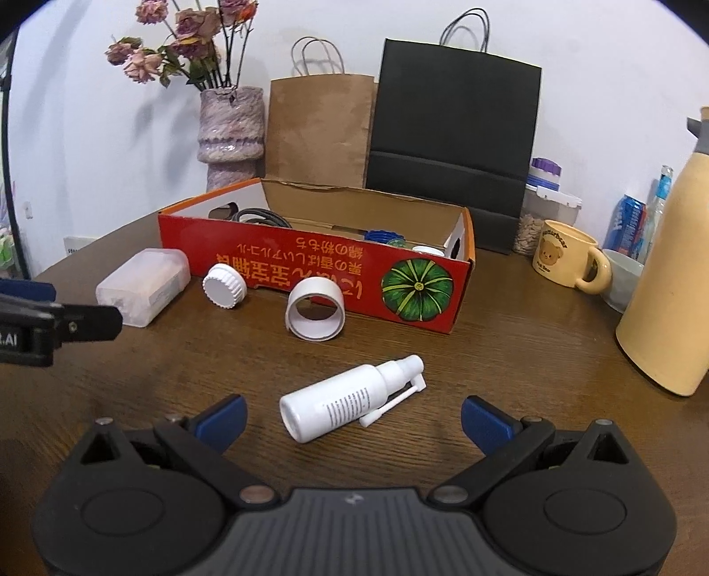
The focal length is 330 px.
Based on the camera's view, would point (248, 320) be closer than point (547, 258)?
Yes

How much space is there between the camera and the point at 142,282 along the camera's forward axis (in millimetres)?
245

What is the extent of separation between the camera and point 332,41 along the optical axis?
460 mm

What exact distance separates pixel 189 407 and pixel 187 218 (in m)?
0.201

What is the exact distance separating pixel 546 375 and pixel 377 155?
40.0 centimetres

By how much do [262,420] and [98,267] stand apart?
0.359 m

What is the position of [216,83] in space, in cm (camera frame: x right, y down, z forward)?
(-25.9, -43.8, 45.3)

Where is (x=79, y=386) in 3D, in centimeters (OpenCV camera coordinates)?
(-20.7, 5.0, 17.8)

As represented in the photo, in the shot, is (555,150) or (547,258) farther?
(555,150)

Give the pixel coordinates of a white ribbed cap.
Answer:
(225, 285)

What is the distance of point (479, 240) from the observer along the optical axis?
49.7cm

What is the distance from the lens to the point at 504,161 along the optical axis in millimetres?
424

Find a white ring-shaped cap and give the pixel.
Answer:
(316, 310)

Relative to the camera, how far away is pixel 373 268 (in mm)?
266

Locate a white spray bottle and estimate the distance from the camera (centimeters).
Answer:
(341, 399), 17.5 centimeters

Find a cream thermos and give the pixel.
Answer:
(669,284)

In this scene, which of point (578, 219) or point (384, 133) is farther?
point (578, 219)

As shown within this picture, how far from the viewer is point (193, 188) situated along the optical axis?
68.4 cm

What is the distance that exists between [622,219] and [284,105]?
687 mm

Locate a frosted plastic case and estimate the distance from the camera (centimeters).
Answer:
[142,284], 24.4 centimeters

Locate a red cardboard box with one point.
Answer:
[309,270]

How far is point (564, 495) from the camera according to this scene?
0.159 ft

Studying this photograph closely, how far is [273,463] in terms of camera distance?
6.40 inches
